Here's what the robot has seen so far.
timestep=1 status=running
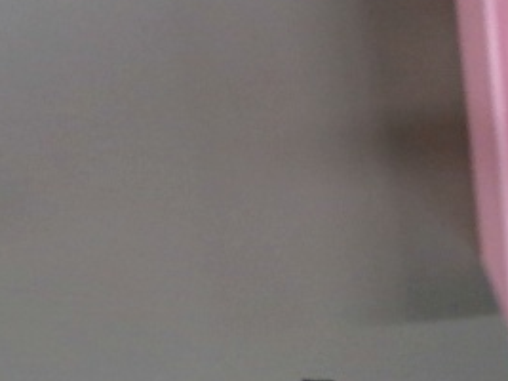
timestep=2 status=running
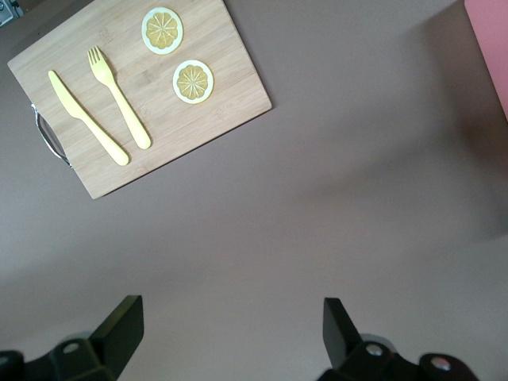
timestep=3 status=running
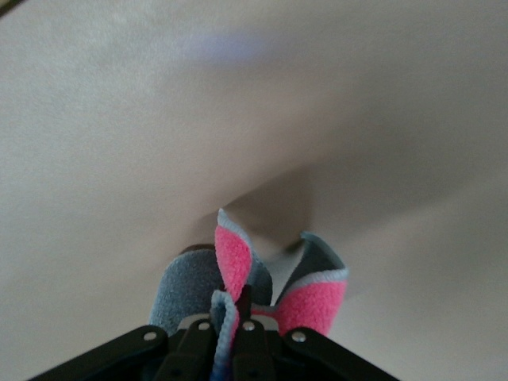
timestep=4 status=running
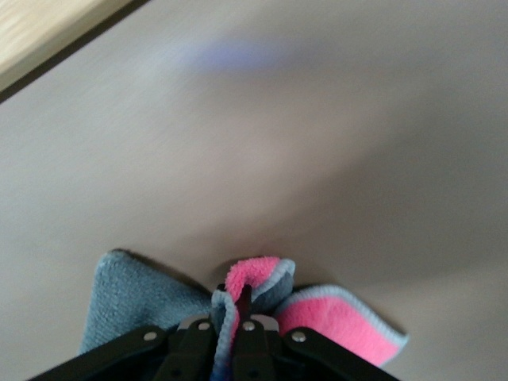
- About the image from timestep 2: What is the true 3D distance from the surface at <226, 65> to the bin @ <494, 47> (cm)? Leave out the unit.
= 33.2
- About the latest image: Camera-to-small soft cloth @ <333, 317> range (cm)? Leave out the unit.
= 15.2
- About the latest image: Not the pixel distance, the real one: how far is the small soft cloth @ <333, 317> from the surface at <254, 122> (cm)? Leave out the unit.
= 10.2
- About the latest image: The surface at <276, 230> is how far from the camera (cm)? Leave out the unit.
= 14.8
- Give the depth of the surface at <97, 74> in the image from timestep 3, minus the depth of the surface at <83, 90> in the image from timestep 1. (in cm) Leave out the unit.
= -32.4
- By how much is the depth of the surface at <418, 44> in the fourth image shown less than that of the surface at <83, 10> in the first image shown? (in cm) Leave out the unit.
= 34.9
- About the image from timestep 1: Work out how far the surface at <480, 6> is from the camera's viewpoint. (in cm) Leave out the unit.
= 39.1
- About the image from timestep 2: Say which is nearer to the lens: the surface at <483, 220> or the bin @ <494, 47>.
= bin @ <494, 47>
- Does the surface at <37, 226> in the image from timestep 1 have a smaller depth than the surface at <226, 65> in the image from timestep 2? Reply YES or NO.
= NO
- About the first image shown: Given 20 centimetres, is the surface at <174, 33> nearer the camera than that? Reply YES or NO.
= NO
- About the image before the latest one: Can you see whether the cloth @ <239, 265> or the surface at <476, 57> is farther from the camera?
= surface at <476, 57>
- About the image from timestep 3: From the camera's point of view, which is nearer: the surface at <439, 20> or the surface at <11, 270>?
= surface at <439, 20>
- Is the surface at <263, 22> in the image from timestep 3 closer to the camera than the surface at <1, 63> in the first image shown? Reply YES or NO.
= YES
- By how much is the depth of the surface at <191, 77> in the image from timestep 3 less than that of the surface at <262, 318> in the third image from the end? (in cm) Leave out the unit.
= 37.6
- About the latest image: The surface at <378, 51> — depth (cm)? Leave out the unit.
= 11.9
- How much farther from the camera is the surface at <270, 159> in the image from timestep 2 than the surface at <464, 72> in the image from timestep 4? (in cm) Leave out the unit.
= 34.6
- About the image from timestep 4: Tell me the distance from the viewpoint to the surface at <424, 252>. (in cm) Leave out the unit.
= 15.1
